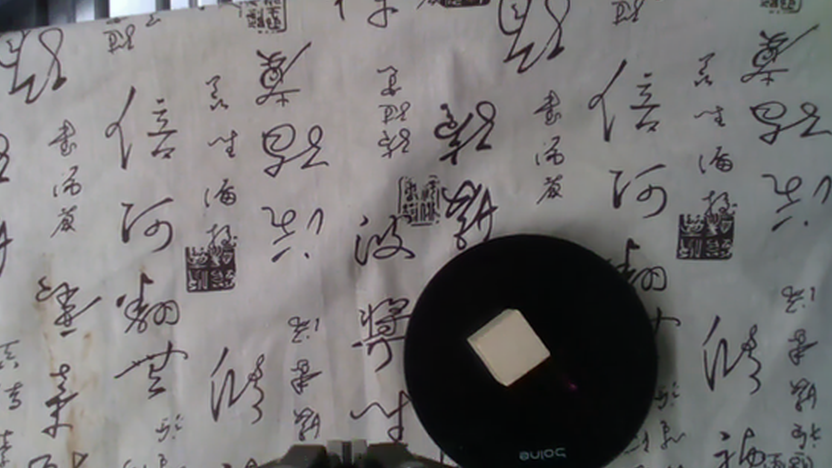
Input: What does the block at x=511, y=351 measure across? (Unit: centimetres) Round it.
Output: 3 centimetres.
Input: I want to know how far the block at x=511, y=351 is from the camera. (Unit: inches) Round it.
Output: 15 inches.
